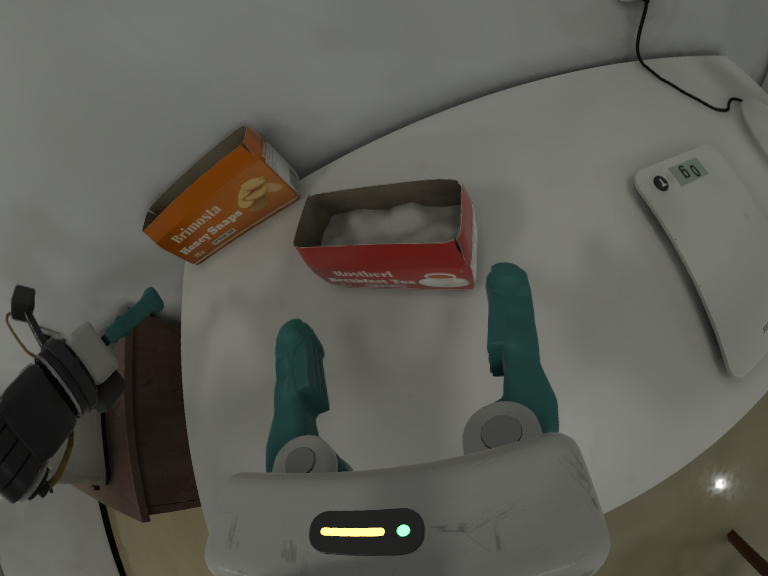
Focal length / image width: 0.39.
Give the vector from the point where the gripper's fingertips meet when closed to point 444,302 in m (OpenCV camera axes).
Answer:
(0.046, 0.002, 0.129)

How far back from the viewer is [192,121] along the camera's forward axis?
0.256 meters

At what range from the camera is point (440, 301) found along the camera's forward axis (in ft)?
0.829

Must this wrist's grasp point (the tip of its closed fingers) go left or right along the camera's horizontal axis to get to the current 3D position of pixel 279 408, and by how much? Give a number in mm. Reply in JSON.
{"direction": "left", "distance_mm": 40}

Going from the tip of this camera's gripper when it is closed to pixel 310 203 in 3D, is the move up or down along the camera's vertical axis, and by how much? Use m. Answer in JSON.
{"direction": "up", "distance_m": 0.083}

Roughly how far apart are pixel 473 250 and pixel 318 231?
14.0cm

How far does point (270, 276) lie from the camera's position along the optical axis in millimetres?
336

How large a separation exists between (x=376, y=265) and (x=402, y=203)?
6.5cm

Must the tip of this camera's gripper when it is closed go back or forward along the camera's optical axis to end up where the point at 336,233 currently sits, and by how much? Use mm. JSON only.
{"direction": "forward", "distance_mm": 152}

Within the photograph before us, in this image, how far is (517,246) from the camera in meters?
0.243

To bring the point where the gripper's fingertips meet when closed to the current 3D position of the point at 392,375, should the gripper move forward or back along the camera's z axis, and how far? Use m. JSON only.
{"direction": "forward", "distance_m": 0.123}

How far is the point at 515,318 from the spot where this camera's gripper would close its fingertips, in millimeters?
50

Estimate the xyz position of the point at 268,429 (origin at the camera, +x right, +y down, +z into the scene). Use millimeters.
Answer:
(-120, 147, 270)

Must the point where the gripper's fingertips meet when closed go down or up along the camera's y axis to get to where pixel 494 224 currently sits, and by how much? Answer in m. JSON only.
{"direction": "up", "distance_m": 0.069}

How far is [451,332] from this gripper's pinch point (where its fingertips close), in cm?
13.1

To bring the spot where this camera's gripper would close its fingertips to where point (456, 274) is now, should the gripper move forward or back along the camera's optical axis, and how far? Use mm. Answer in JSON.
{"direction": "forward", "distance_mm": 90}

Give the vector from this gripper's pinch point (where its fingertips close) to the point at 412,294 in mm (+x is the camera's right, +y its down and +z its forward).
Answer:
(19, -4, 142)

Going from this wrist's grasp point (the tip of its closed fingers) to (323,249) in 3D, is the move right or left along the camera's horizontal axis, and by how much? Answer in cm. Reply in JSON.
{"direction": "left", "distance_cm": 5.1}

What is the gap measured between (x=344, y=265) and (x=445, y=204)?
0.098 m

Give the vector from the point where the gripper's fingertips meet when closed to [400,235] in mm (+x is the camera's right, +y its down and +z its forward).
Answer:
(8, -55, 126)
